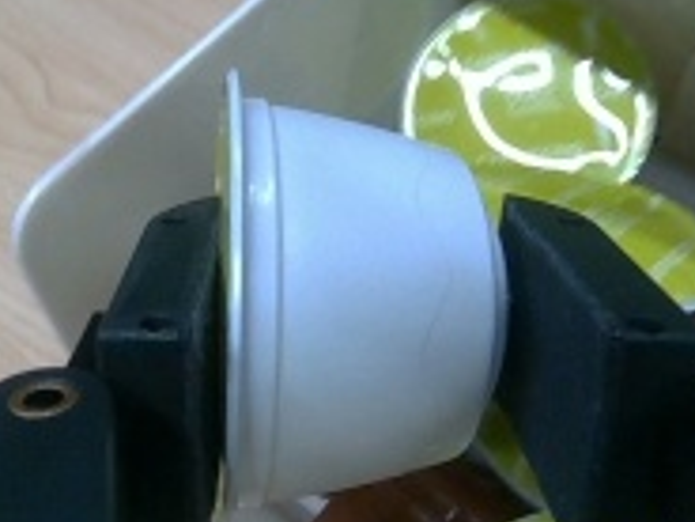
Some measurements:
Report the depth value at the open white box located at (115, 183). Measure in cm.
~12.9 cm
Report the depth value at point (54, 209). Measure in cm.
~12.1 cm
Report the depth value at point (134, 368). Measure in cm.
~7.0 cm
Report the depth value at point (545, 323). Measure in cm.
~8.6 cm
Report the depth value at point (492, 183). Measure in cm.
~17.5 cm
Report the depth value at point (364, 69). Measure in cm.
~17.2 cm
